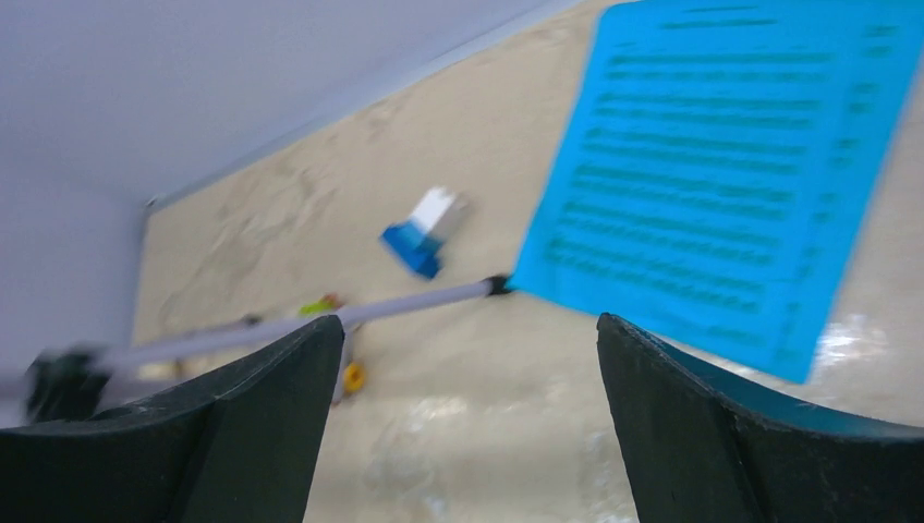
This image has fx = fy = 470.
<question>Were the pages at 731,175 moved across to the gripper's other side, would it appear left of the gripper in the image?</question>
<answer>yes</answer>
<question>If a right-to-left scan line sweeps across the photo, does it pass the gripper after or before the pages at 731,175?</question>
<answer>after</answer>
